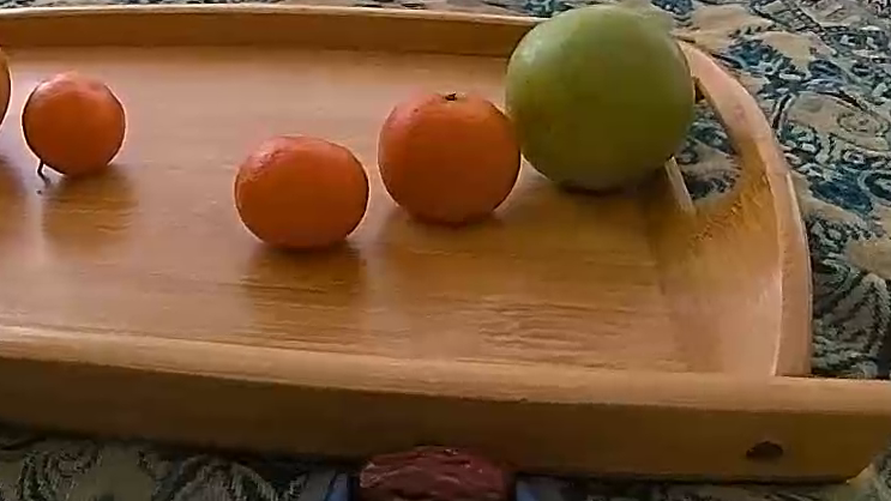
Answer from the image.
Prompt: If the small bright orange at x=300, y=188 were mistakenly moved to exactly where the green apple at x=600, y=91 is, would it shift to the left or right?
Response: Right

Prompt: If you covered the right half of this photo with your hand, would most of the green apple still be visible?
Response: No

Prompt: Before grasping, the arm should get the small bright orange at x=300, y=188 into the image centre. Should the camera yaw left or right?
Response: Left

